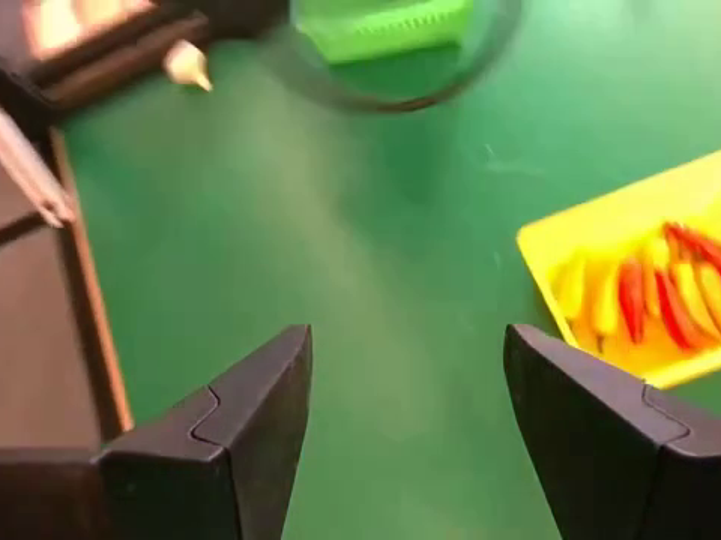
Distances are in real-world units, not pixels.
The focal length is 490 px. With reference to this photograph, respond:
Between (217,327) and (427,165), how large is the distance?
212 mm

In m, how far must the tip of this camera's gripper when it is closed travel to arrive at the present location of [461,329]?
0.247

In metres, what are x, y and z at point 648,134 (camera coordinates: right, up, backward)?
(0.222, 0.105, -0.369)

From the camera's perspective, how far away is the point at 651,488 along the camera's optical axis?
61 mm

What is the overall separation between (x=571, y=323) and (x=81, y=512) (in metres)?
0.334

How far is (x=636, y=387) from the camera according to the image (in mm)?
73

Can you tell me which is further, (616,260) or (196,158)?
(196,158)

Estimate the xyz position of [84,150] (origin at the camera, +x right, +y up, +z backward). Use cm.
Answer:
(-26.7, 11.6, -47.8)

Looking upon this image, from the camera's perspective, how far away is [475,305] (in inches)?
13.81

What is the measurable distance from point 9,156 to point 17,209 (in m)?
0.059

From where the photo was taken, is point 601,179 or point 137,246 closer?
point 601,179

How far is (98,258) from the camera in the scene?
0.432m

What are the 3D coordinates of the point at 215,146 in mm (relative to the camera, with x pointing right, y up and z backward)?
(-131, 113, -448)

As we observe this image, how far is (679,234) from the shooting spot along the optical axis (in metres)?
0.326

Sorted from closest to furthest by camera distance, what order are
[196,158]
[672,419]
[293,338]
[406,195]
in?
[672,419]
[293,338]
[406,195]
[196,158]

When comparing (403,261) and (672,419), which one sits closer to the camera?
(672,419)

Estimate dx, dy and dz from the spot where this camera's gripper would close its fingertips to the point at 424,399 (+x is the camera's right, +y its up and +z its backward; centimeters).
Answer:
(3.1, -7.1, -22.8)

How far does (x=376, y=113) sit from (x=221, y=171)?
0.478 ft

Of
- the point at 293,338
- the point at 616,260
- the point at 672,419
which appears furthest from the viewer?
the point at 616,260

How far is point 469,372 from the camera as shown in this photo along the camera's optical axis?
1.104 ft

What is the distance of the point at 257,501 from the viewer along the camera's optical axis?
0.069 meters

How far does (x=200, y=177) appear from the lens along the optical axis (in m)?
0.439

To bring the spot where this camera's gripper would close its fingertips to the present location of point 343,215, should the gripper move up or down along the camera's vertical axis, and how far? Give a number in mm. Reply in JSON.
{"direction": "up", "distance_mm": 63}

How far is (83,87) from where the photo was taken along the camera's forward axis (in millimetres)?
490

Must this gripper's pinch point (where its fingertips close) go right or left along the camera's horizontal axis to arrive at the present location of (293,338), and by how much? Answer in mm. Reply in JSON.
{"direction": "left", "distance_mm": 27}

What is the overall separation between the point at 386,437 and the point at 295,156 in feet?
0.800

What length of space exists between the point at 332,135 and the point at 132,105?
214 millimetres
